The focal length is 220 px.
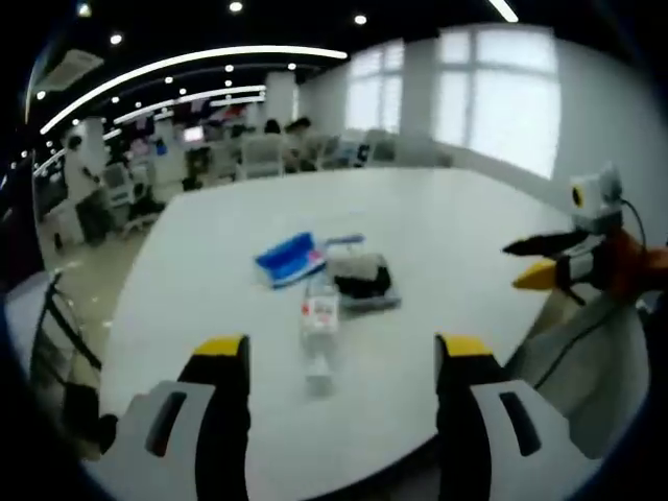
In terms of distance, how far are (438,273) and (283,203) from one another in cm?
56.8

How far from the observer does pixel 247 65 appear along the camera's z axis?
342.5 cm

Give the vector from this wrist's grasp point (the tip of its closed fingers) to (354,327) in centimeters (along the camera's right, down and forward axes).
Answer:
(2.2, 7.3, 19.8)

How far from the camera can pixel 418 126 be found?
107.01 inches

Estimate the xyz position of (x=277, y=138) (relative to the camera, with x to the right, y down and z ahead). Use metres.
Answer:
(-0.716, -1.193, 2.186)

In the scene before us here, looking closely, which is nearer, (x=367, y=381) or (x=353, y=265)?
(x=367, y=381)

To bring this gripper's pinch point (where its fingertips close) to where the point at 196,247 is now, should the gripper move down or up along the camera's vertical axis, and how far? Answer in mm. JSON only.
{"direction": "up", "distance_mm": 46}

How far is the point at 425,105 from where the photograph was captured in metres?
2.48

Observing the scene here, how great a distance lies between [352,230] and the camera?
596 millimetres

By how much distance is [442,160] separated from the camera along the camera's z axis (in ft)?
8.35

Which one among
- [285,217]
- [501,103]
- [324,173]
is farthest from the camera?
[501,103]

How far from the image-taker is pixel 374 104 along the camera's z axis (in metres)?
3.36

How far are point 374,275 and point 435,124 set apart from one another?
115.20 inches

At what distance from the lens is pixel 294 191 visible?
2.883ft

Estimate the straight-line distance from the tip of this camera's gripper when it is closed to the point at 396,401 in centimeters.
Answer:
18.0

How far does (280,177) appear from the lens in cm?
108.2

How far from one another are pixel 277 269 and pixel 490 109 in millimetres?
2671

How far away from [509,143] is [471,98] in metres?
0.72

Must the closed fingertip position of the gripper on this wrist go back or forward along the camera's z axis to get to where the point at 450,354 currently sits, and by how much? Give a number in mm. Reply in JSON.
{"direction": "back", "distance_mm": 42}

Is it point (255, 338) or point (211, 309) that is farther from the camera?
point (211, 309)

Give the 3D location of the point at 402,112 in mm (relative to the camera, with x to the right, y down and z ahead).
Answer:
(931, -2057, 2884)

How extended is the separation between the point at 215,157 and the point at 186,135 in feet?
2.00

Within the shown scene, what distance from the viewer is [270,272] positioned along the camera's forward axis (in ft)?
1.31

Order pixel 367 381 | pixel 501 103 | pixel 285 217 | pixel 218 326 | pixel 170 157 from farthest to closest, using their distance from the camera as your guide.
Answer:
pixel 170 157 > pixel 501 103 > pixel 285 217 > pixel 218 326 > pixel 367 381

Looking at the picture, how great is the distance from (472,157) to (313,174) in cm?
205.7

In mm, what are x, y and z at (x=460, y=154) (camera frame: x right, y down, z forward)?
(1446, -1106, 2262)

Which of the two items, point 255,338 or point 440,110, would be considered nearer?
point 255,338
